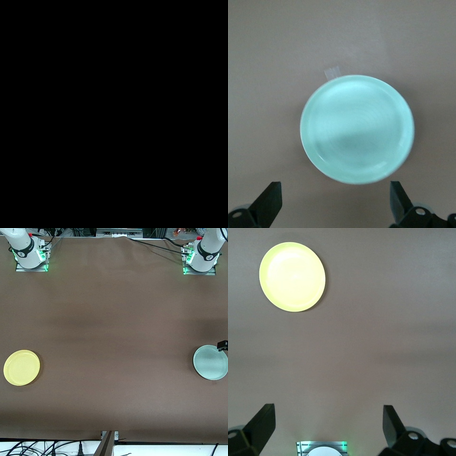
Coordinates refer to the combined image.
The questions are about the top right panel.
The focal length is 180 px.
Report the depth value at the green plate @ (357, 128).
a. 0.521m
b. 0.861m
c. 0.315m
c
Measure the width of the green plate @ (357, 128) from the image.
a. 0.191m
b. 0.132m
a
